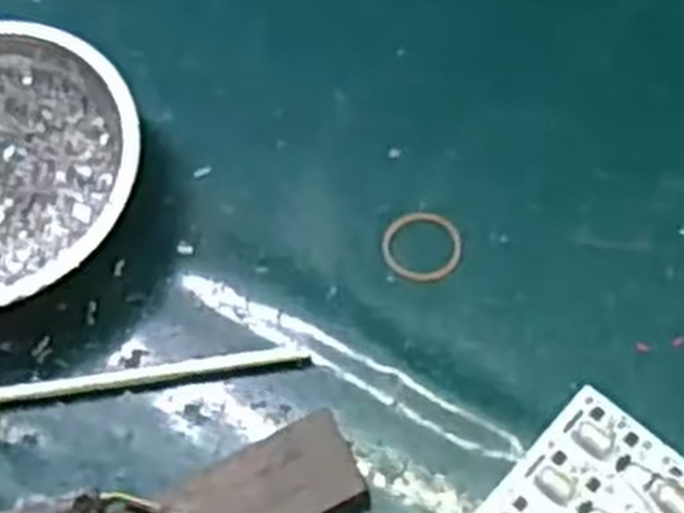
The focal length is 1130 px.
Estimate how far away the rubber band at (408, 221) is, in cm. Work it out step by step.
Edge pixels: (380, 247), (462, 247)
Actual size ≈ 3.3 cm
Size in pixels = 462 − 380 = 82 px
Depth = focal length × actual size ÷ size in pixels = 1130 × 3.3 ÷ 82 = 45.5 cm
